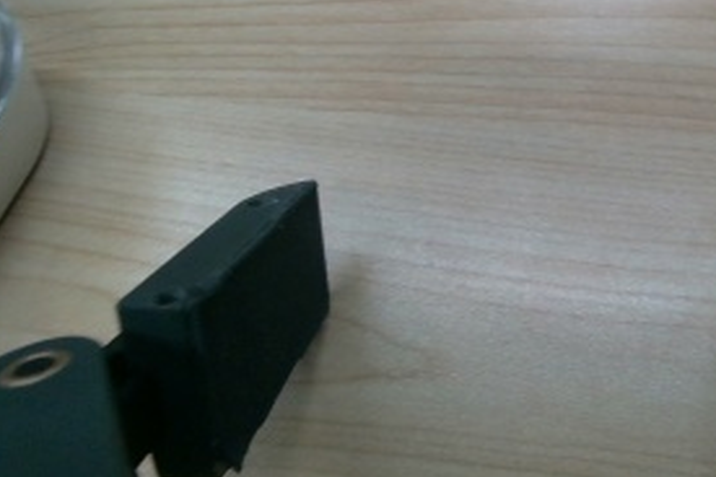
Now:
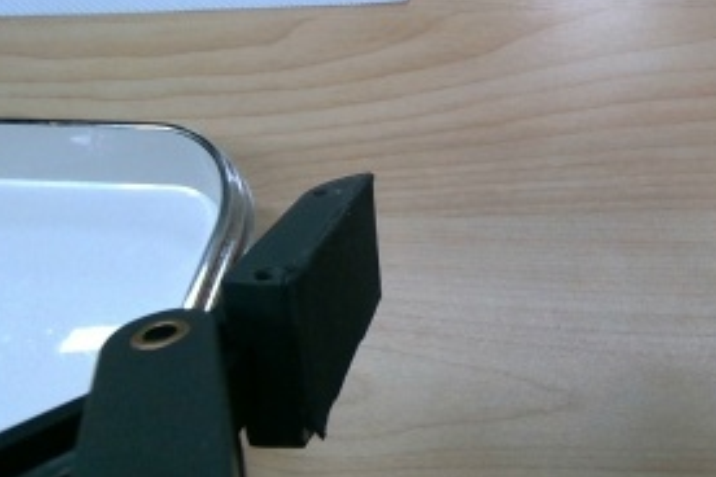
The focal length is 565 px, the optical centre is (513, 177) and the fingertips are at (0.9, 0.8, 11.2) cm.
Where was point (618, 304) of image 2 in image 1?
[517, 242]
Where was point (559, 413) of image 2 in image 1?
[410, 380]
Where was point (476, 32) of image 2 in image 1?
out of view
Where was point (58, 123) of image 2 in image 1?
out of view
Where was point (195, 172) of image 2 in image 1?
out of view
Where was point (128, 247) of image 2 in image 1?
out of view
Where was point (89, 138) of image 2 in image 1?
out of view
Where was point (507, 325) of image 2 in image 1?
[362, 256]
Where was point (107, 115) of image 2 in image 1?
out of view
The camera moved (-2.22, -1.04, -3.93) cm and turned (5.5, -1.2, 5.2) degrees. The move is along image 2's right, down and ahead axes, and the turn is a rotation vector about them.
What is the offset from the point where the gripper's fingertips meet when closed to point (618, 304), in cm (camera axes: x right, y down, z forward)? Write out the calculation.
Match in image 1: (517, 242)
Lens distortion: small
Without the rotation = (517, 242) rotated by (-5.5, 1.2, -5.2) degrees = (537, 297)
Disparity in x = 537 - 618 = -81 px
Pixels from centre = 537 - 513 = 24 px
Depth = (focal length * move right - pixels from centre * move ahead) / disparity = (565 * (-2.22) - 24 * (-3.93)) / (-81) = (-1254.3 - (-94.32)) / (-81) = -1159.98 / (-81) = 14.3 cm
Right of the camera = (x - centre x) * depth / focal length = (618 - 513) * 14.3 / 565 = 2.7 cm
Down from the camera = (y - centre y) * depth / focal length = (304 - 177) * 14.3 / 565 = 3.2 cm
From the fingertips = (right, down, depth) - fingertips = (2.7, 3.2, 14.3) - (0.9, 0.8, 11.2) = (1.8, 2.4, 3.1) cm
Between the fingers? no
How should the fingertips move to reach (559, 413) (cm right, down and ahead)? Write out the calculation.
Match in image 1: (410, 380)
Lens distortion: small
Without the rotation = (410, 380) rotated by (-5.5, 1.2, -5.2) degrees = (440, 451)
Disparity in x = 440 - 559 = -119 px
Pixels from centre = 440 - 513 = -73 px
Depth = (focal length * move right - pixels from centre * move ahead) / disparity = (565 * (-2.22) - (-73) * (-3.93)) / (-119) = (-1254.3 - 286.89) / (-119) = -1541.19 / (-119) = 13.0 cm
Right of the camera = (x - centre x) * depth / focal length = (559 - 513) * 13.0 / 565 = 1.1 cm
Down from the camera = (y - centre y) * depth / focal length = (413 - 177) * 13.0 / 565 = 5.4 cm
From the fingertips = (right, down, depth) - fingertips = (1.1, 5.4, 13.0) - (0.9, 0.8, 11.2) = (0.2, 4.6, 1.8) cm
Between the fingers? no
